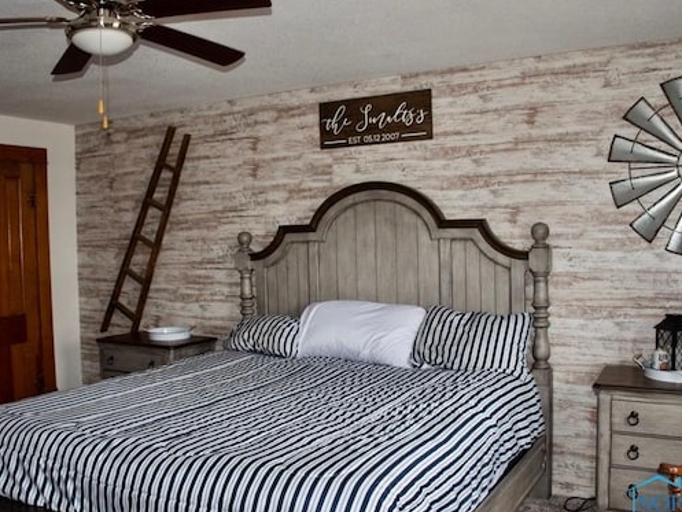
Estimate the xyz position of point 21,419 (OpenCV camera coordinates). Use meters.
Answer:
(-1.24, 0.63, 2.64)

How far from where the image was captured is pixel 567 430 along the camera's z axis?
3642 millimetres

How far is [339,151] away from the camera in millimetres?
4252

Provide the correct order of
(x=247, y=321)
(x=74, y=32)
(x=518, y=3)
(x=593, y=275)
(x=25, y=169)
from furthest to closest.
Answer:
(x=25, y=169), (x=247, y=321), (x=593, y=275), (x=518, y=3), (x=74, y=32)

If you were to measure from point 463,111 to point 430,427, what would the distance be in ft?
6.68

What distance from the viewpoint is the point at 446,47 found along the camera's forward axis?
3407mm

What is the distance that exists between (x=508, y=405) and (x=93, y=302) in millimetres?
3646

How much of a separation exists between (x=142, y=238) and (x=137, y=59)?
178cm

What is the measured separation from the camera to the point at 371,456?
2.14m

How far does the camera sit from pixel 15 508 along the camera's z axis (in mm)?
2428

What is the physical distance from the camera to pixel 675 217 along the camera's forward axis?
132 inches

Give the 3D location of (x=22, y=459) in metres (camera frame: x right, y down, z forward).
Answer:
(-1.15, 0.74, 2.46)

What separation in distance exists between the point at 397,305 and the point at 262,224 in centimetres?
120

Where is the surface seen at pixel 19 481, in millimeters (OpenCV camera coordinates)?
(-1169, 819, 2474)

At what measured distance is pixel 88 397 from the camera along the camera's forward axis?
2.98 meters

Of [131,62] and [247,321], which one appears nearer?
[131,62]

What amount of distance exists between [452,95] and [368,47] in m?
0.72

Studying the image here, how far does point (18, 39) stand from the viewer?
3091 mm

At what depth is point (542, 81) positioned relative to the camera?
3.61 metres

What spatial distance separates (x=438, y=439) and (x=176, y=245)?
10.2ft

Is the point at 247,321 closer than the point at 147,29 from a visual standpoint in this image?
No

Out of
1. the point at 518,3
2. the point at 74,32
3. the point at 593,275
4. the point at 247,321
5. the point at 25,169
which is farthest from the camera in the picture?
the point at 25,169

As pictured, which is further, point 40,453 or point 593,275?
point 593,275
